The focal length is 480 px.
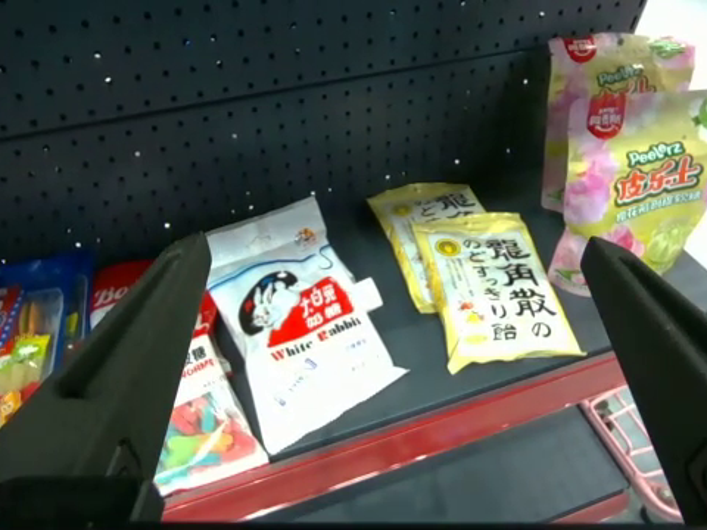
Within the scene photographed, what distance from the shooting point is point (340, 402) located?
420 millimetres

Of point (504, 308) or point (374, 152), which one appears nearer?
point (504, 308)

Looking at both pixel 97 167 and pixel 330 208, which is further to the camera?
pixel 330 208

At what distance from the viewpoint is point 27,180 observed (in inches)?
18.52

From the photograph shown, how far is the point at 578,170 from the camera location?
1.404 ft

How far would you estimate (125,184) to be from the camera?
50.3cm

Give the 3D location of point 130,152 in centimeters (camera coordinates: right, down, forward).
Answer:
(-22.1, -11.1, 48.4)

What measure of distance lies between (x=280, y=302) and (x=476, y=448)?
1.683 feet

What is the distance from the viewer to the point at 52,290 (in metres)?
0.49

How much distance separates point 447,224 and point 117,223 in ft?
1.19

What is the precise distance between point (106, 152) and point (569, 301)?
0.49 metres

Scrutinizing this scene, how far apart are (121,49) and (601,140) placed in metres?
0.43

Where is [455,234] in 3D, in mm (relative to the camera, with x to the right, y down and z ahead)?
(114, -33, 537)

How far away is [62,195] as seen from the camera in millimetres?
489

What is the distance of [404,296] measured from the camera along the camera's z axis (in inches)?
20.04

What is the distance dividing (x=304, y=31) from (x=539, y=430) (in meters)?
0.71

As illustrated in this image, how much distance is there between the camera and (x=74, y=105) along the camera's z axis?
443mm

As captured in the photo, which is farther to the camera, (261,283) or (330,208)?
(330,208)

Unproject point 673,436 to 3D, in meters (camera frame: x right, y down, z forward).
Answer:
(0.061, 0.033, 0.090)

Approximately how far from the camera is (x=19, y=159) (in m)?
0.46

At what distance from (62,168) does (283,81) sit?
9.09 inches
